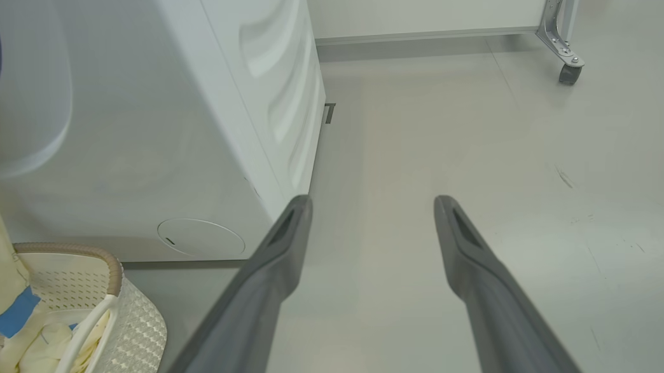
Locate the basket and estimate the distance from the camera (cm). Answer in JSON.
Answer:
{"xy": [81, 249], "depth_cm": 36.2}

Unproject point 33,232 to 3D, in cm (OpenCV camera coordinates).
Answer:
(-38.6, 6.0, 42.5)

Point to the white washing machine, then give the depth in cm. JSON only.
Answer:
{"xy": [145, 106], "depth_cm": 27.2}

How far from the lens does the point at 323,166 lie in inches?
24.80

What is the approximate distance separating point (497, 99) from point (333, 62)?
19.51 inches

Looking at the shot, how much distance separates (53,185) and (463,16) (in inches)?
34.75

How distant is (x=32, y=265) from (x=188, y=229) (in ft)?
0.644

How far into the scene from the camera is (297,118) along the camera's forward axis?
516 millimetres

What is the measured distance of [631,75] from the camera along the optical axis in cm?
69.3

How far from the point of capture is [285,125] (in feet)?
1.489

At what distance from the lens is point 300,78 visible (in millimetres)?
568

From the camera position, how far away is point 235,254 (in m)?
0.445

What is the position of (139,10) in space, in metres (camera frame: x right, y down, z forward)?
(-0.126, -0.115, 0.219)

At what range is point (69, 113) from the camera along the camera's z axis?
0.924ft

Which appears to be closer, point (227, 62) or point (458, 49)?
point (227, 62)

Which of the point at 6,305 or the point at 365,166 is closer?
the point at 6,305

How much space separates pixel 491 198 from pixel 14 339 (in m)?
0.684

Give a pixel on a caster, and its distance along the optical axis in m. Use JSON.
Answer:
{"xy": [567, 68], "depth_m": 0.689}

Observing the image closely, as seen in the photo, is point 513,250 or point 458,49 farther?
point 458,49

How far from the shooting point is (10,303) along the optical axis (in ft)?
1.247
